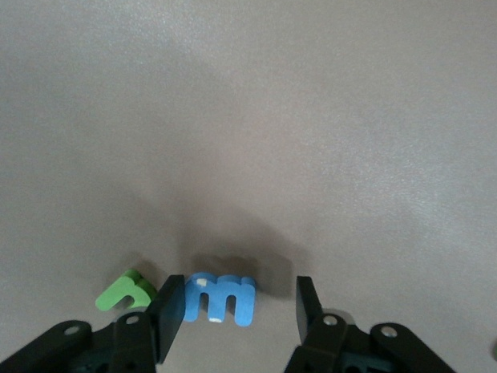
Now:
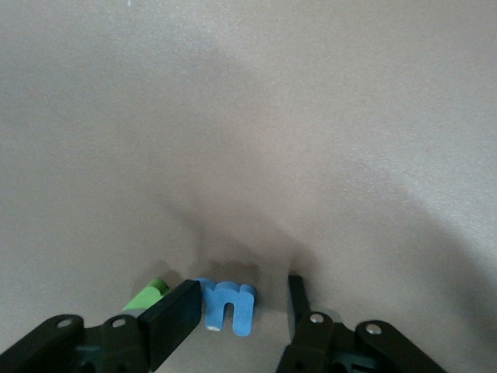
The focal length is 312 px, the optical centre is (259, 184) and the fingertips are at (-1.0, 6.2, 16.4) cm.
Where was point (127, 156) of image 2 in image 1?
[86, 146]
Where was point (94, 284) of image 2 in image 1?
[59, 277]
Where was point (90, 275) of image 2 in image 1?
[54, 268]
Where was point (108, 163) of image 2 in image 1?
[68, 154]
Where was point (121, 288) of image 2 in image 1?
[90, 279]
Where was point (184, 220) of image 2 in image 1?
[158, 211]
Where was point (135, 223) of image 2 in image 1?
[102, 214]
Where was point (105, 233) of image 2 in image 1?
[69, 225]
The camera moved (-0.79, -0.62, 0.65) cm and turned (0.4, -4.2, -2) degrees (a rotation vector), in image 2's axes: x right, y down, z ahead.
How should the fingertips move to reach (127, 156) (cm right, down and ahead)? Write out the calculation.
Same point in image 1: (86, 146)
Lens distortion: small
Without the rotation = (86, 146) rotated by (-0.4, 4.2, 2) degrees = (116, 144)
Disparity in y = 144 - 156 = -12 px
Pixels from centre = 144 - 184 = -40 px
Depth = (focal length * move down - pixels from centre * move ahead) / disparity = (312 * (-0.62) - (-40) * 0.65) / (-12) = (-193.44 - (-26)) / (-12) = -167.44 / (-12) = 14.0 cm
Right of the camera = (x - centre x) * depth / focal length = (127 - 259) * 14.0 / 312 = -5.9 cm
Down from the camera = (y - centre y) * depth / focal length = (156 - 184) * 14.0 / 312 = -1.3 cm
Offset = (right, down, depth) - fingertips = (-5.9, -1.3, 14.0) - (-1.0, 6.2, 16.4) = (-4.9, -7.5, -2.4) cm
Between the fingers? no
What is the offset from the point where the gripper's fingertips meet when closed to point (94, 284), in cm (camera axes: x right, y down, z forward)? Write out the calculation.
Same point in image 1: (59, 277)
Lens distortion: small
Without the rotation = (59, 277) rotated by (-0.4, 4.2, 2) degrees = (87, 269)
Disparity in y = 269 - 284 = -15 px
Pixels from centre = 269 - 184 = 85 px
Depth = (focal length * move down - pixels from centre * move ahead) / disparity = (312 * (-0.62) - 85 * 0.65) / (-15) = (-193.44 - 55.25) / (-15) = -248.69 / (-15) = 16.6 cm
Right of the camera = (x - centre x) * depth / focal length = (94 - 259) * 16.6 / 312 = -8.8 cm
Down from the camera = (y - centre y) * depth / focal length = (284 - 184) * 16.6 / 312 = 5.3 cm
Offset = (right, down, depth) - fingertips = (-8.8, 5.3, 16.6) - (-1.0, 6.2, 16.4) = (-7.8, -0.9, 0.2) cm
Between the fingers? no
